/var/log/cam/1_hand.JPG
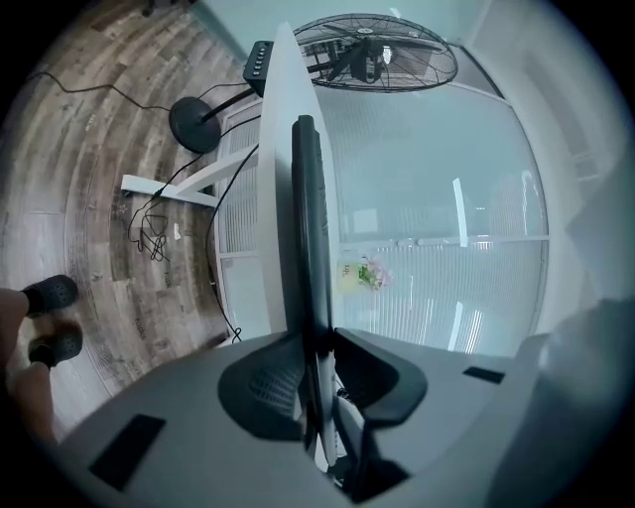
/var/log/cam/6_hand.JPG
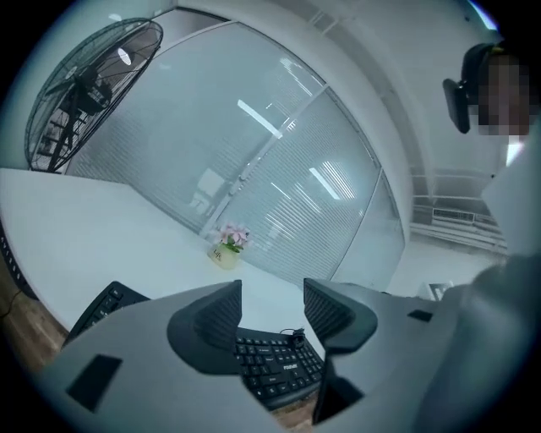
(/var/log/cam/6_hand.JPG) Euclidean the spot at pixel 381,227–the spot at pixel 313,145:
1.264 meters
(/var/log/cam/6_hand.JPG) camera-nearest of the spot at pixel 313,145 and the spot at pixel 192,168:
the spot at pixel 192,168
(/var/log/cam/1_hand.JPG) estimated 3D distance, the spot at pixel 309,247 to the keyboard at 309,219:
0.017 meters
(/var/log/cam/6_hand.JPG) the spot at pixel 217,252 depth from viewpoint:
0.414 meters
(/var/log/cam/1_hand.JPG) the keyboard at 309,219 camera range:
0.090 meters
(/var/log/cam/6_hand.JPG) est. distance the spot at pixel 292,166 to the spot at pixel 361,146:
0.784 meters
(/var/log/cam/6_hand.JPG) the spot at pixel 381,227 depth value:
1.194 meters
